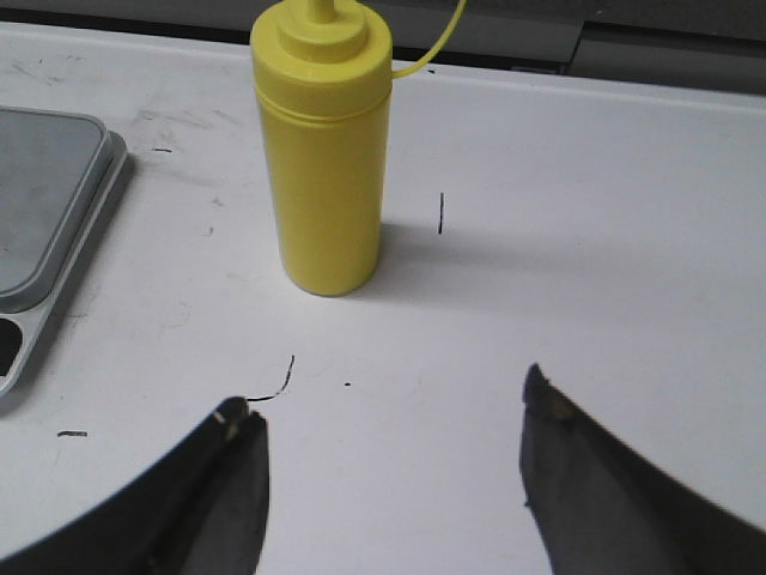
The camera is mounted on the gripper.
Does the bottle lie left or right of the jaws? left
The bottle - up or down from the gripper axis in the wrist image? up
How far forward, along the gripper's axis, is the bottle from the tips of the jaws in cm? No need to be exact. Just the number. 15
